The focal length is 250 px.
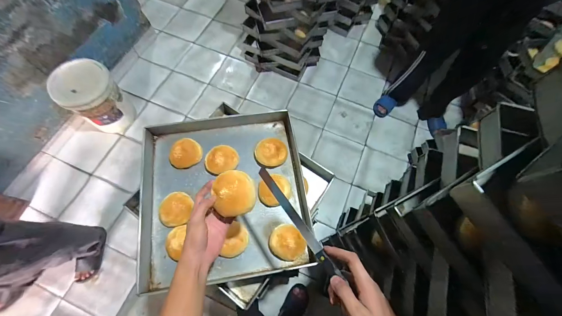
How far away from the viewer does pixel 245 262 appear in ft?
2.212

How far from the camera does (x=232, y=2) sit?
7.641 feet

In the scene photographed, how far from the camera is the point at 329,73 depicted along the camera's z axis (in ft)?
6.659

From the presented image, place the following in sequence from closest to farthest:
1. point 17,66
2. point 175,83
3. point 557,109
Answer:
point 557,109
point 17,66
point 175,83

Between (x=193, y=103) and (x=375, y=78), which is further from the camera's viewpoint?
(x=375, y=78)

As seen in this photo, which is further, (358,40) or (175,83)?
(358,40)

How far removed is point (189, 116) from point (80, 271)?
1.122 metres

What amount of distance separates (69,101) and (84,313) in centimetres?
120.0

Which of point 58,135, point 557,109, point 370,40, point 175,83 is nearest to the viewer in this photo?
point 557,109

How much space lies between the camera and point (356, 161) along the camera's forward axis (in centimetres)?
172.6

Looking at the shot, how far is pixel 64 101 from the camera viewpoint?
1.439 meters

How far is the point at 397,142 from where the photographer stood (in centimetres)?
179.2

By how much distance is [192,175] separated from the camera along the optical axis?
76.1 centimetres

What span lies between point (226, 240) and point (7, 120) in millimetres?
1575

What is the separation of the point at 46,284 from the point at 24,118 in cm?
94.2

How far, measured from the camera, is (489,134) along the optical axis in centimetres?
48.6

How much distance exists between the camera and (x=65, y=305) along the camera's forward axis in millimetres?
1361

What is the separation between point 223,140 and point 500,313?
75.4 centimetres

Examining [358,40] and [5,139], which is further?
[358,40]

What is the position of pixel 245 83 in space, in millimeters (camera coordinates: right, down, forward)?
(-278, -580, 1932)

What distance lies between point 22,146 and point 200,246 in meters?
1.719

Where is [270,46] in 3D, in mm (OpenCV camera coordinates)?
(-73, -786, 1753)

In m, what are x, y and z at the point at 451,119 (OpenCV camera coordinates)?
(1.285, -0.291, 1.877)
